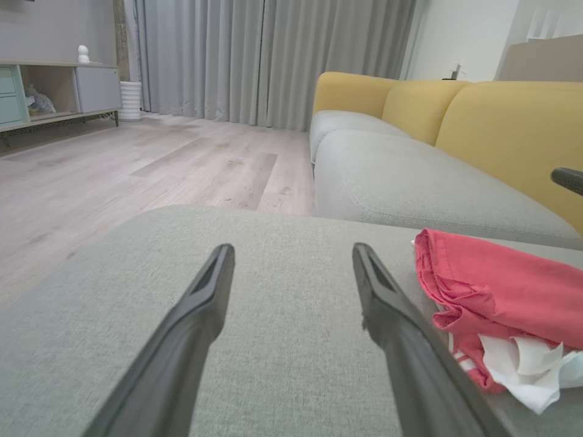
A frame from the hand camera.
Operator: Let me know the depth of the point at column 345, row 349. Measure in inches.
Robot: 8.8
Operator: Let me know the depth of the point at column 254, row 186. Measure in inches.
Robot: 65.5
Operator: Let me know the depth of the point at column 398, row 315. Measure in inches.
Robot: 3.0
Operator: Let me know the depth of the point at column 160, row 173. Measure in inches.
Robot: 65.8
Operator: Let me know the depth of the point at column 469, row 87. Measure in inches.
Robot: 55.5
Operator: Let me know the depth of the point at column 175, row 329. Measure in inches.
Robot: 2.7
